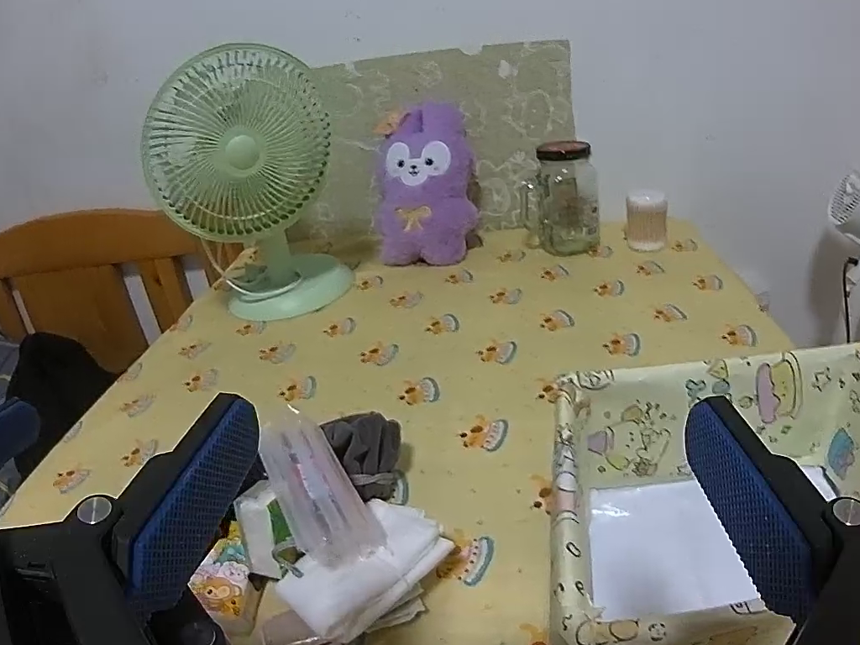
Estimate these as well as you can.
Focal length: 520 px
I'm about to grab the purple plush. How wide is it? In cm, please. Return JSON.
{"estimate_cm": 11.8}
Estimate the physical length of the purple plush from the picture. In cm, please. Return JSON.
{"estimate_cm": 22.6}
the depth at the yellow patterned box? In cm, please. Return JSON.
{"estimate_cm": 25.3}
